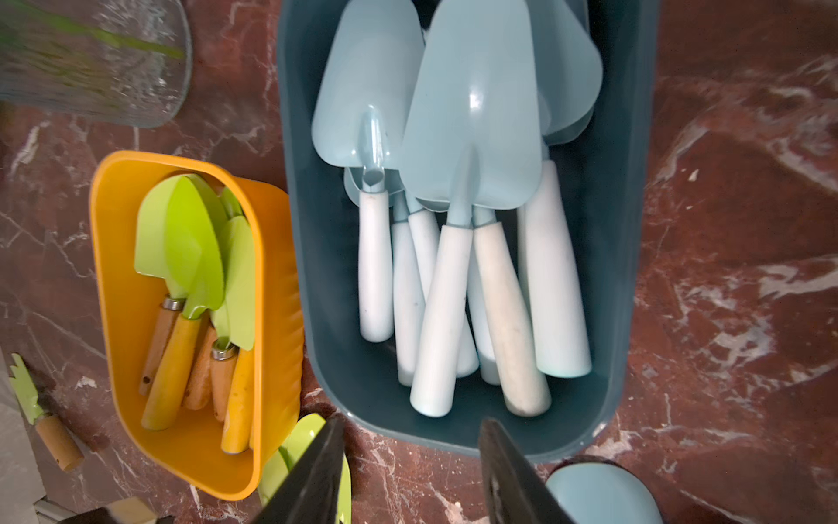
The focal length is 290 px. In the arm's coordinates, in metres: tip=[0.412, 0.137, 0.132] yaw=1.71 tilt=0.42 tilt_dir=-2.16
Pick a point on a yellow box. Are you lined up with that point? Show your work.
Yellow box: pixel (184, 448)
Spot straight below the gripper: (455, 333)
Error right in the image ≈ -0.241 m
Error up in the image ≈ -0.138 m
Image right, in the arm's axes = (cos(yaw), sin(yaw)) = (cos(1.71), sin(1.71)) = (-0.139, 0.990)
Image up, in the arm's axes = (-sin(yaw), cos(yaw)) = (-0.990, -0.139)
Move = error right × image right + error up × image up = -0.241 × (-0.139, 0.990) + (-0.138) × (-0.990, -0.139) = (0.170, -0.219) m
New position = tip + move = (0.412, 0.137) + (0.170, -0.219) = (0.582, -0.082) m
Distance to move = √(0.170² + (-0.219)²) = 0.277 m
Lined up (within 0.02 m)? 0.277 ≥ 0.02, so no
